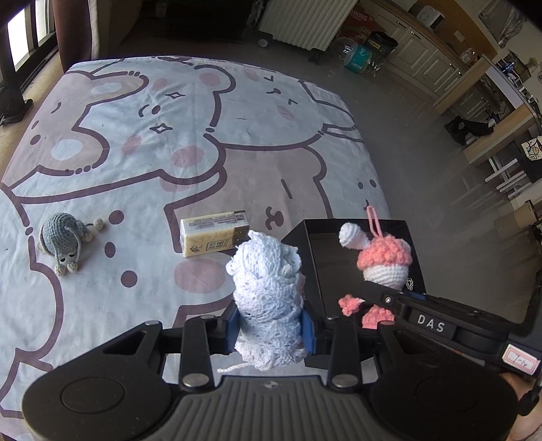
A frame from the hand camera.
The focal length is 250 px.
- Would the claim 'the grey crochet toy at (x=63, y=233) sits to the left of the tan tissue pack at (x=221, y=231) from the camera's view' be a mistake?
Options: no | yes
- no
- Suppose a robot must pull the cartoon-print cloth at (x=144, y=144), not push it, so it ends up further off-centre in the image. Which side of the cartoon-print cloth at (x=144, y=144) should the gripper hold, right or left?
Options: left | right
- left
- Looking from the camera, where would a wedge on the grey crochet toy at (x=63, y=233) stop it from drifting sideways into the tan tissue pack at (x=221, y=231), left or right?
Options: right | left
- right
